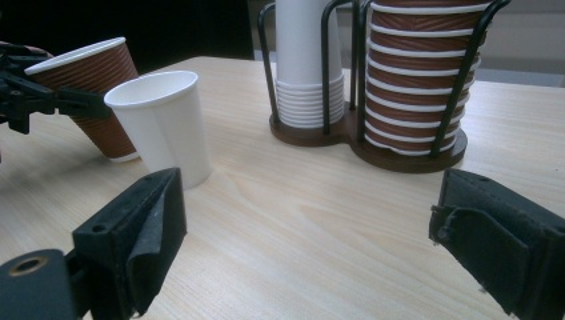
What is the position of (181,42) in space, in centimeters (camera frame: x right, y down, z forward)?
(-44.0, -51.8, 126.9)

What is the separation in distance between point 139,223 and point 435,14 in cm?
21.0

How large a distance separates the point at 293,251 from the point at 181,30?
1303mm

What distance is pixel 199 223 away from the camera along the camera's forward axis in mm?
227

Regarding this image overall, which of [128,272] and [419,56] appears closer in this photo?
[128,272]

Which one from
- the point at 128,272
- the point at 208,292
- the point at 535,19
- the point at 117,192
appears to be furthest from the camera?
the point at 535,19

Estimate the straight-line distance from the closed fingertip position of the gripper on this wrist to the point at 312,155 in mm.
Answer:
179

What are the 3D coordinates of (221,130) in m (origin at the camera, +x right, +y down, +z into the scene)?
(-0.075, -0.037, 0.361)

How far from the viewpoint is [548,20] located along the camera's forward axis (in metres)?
1.10

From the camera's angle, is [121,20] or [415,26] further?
[121,20]

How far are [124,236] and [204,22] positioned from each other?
1.40 m

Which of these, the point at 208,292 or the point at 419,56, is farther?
the point at 419,56

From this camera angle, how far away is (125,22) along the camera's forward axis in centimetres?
115.5

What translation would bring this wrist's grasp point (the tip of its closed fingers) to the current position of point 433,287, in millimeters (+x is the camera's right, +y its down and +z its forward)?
(77, 66, 51)

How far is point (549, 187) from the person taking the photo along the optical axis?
0.712 feet

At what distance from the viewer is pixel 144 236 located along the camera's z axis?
6.6cm

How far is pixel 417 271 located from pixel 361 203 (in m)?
0.07

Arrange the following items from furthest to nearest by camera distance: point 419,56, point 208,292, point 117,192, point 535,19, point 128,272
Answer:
point 535,19
point 117,192
point 419,56
point 208,292
point 128,272

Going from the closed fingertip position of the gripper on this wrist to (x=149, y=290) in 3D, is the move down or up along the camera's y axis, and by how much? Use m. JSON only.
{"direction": "down", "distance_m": 0.024}

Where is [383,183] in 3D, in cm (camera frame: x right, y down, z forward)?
(8.5, 2.0, 24.2)

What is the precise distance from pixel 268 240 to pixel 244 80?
37.3 centimetres

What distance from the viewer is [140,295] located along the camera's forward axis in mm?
64

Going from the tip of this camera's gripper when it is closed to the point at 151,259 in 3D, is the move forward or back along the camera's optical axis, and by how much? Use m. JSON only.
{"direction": "back", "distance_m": 0.047}

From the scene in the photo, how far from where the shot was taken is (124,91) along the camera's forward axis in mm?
245

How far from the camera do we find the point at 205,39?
51.43 inches

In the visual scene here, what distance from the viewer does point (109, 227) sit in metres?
0.06

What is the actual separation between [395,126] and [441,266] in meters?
0.11
